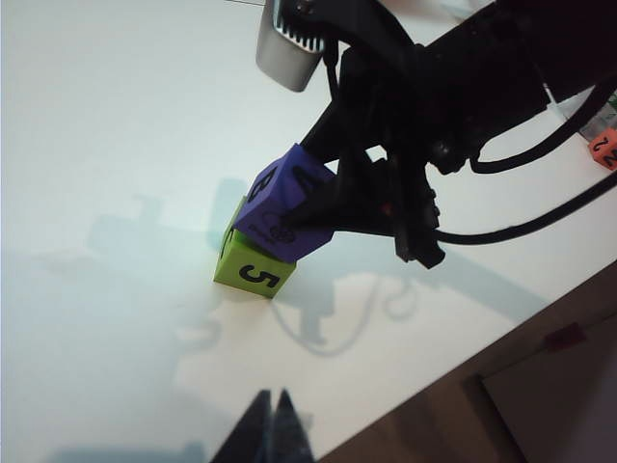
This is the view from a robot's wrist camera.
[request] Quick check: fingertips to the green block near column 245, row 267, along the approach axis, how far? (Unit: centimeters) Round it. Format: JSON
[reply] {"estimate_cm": 21}
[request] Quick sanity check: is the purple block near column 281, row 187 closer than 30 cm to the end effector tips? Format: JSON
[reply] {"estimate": true}
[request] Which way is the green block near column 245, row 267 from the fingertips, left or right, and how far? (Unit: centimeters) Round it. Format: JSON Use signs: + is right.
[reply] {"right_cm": -5}
